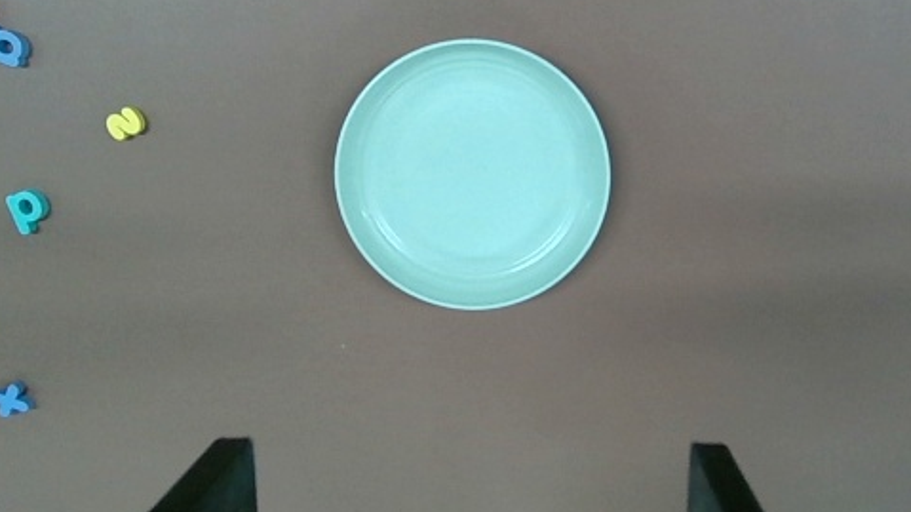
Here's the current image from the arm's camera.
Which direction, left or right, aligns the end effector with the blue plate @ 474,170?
Left.
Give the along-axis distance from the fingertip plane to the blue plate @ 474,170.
About 0.393 m.
